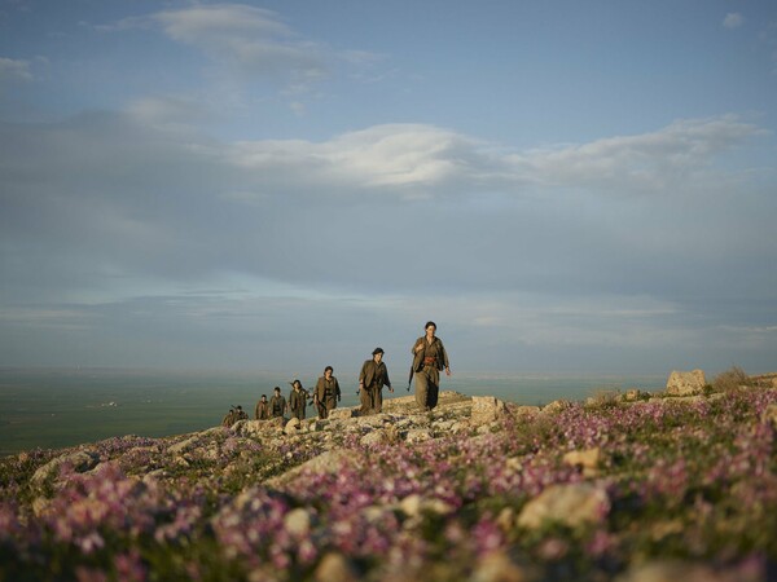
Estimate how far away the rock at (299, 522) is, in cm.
448.0
